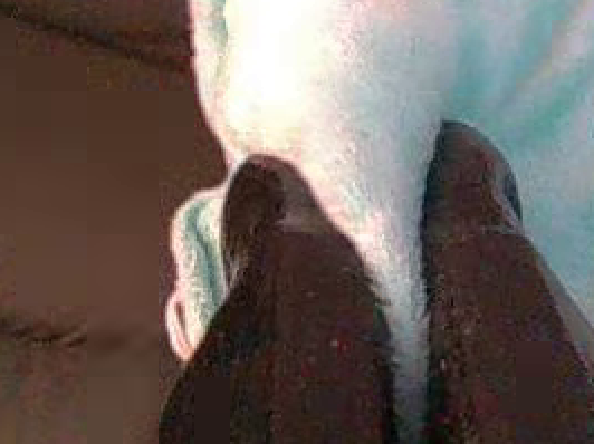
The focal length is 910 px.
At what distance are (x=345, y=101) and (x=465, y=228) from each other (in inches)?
0.74

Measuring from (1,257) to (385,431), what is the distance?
1.737 feet

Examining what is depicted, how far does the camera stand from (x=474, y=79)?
0.366 feet

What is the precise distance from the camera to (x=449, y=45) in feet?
0.349

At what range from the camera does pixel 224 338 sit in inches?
2.76

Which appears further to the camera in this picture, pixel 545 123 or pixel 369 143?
pixel 545 123

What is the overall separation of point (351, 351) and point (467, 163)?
0.030 metres

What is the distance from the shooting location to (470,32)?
0.112m

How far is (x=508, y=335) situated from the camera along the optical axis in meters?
0.066

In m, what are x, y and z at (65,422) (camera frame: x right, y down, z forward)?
(-0.123, 0.107, 0.499)

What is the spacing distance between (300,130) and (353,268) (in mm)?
20

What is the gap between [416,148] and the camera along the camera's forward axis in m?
0.088

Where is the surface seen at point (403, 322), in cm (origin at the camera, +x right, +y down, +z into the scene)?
(0.8, 0.8, 7.2)

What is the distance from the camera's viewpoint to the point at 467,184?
3.33 inches

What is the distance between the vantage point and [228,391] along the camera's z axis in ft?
0.215

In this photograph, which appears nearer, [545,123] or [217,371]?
[217,371]

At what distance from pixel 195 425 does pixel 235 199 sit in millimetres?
27

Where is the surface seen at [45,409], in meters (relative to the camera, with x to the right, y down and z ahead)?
(-0.135, 0.101, 0.503)

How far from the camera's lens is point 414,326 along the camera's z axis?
7.2 cm

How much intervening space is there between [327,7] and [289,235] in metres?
0.034
